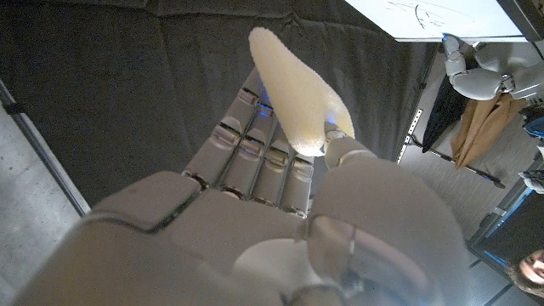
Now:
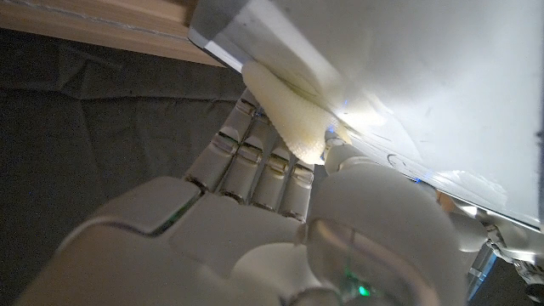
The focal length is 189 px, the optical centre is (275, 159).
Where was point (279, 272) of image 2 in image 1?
moved
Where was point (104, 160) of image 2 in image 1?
[179, 69]
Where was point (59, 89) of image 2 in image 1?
[144, 7]
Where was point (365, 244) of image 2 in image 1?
moved
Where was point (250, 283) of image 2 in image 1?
moved
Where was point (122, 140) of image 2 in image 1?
[190, 53]
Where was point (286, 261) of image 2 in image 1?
moved
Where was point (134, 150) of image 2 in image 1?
[198, 61]
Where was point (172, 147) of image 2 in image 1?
[225, 61]
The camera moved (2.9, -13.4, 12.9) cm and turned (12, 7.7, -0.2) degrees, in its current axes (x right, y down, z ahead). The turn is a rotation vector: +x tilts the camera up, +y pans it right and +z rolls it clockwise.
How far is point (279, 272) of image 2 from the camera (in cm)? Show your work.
In image 1: it moved, so can't triangulate
Depth by eye ≈ 5.2 cm
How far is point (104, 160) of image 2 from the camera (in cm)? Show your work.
In image 1: (179, 69)
Lens distortion: small, but non-square pixels can throw off triangulation
Depth by eye ≈ 43.7 cm
